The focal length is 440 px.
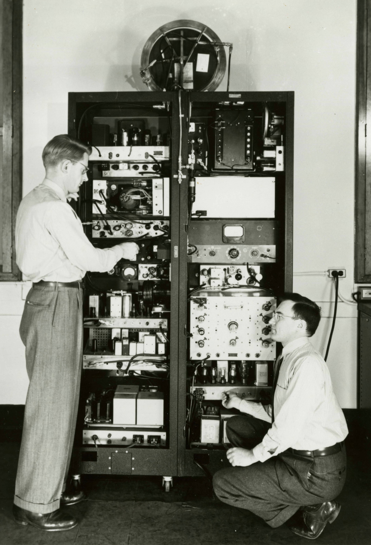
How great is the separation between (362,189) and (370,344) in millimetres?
1097

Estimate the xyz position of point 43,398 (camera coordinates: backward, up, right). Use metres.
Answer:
(-2.20, -0.63, -0.71)

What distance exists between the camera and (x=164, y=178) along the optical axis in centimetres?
271

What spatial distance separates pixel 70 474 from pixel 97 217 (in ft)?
5.08

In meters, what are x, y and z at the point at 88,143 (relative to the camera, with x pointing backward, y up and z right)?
(-2.74, 0.80, -0.60)

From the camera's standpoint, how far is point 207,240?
2732 millimetres

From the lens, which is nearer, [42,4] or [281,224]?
[281,224]

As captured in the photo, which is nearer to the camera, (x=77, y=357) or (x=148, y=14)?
(x=77, y=357)

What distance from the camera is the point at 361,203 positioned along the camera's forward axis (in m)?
3.19

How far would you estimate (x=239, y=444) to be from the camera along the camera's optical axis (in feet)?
8.13

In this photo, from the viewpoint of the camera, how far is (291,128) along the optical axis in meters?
2.54

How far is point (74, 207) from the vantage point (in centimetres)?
265

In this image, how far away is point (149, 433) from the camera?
2.68 meters

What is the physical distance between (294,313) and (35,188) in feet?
4.84

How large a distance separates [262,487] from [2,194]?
8.47 ft

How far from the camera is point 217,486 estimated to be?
216 cm

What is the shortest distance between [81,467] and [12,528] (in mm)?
464

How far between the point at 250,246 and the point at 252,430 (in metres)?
1.08

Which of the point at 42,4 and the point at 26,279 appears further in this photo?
the point at 42,4

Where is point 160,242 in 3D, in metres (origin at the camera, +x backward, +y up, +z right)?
(-2.89, 0.20, -0.16)

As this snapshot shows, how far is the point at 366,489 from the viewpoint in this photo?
2.66 m
